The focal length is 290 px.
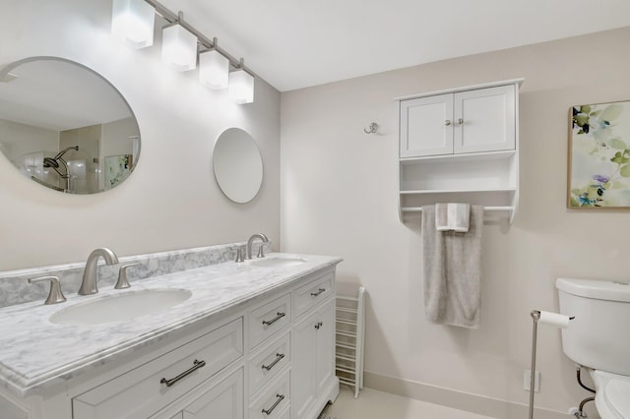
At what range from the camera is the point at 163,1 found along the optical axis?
4.48 feet

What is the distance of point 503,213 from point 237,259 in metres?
1.67

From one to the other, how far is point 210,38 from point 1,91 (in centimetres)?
104

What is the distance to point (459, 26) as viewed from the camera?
5.17 ft

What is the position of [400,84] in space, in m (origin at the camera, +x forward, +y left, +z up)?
(2.04, -0.61, 0.89)

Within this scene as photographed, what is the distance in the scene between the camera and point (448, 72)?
6.29ft

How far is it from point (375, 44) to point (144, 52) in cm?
127

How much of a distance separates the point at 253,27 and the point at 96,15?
723 millimetres

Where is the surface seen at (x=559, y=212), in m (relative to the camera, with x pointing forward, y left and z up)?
(1.68, -1.44, -0.02)

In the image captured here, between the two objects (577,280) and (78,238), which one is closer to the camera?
(78,238)

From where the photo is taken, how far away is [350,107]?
218 centimetres

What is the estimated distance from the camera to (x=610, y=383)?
1.28 m

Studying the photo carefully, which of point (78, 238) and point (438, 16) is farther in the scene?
point (438, 16)

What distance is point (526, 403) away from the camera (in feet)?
5.68

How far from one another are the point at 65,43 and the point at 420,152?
178cm

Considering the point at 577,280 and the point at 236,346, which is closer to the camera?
the point at 236,346

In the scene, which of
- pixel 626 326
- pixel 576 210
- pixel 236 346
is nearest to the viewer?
pixel 236 346

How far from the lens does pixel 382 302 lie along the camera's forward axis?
6.81ft

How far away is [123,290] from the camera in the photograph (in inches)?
43.4

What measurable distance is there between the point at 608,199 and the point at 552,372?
1.04 m

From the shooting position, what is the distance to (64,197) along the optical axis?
108cm

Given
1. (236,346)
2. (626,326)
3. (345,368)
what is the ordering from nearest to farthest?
1. (236,346)
2. (626,326)
3. (345,368)

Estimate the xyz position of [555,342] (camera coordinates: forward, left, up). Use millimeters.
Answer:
(1680, -1412, -783)
